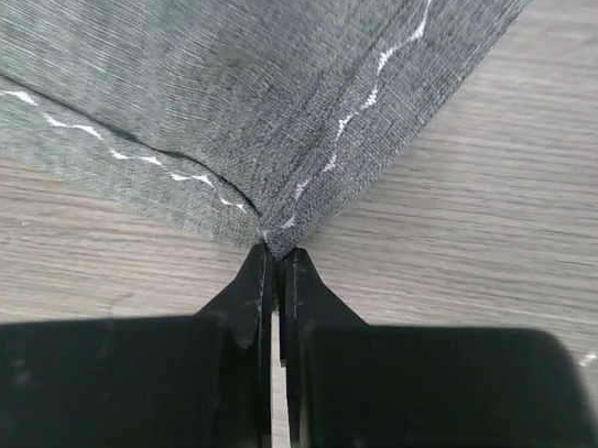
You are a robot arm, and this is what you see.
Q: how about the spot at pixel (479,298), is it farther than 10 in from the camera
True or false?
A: false
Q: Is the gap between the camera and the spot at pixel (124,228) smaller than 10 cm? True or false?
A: false
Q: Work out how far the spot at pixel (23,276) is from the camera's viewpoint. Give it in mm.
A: Maybe 174 mm.
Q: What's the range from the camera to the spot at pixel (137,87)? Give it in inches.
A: Maybe 5.2 in.
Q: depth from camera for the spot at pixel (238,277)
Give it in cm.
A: Roughly 11.1 cm from the viewpoint.
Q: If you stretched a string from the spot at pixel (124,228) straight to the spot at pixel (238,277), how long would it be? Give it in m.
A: About 0.069 m, straight-line.
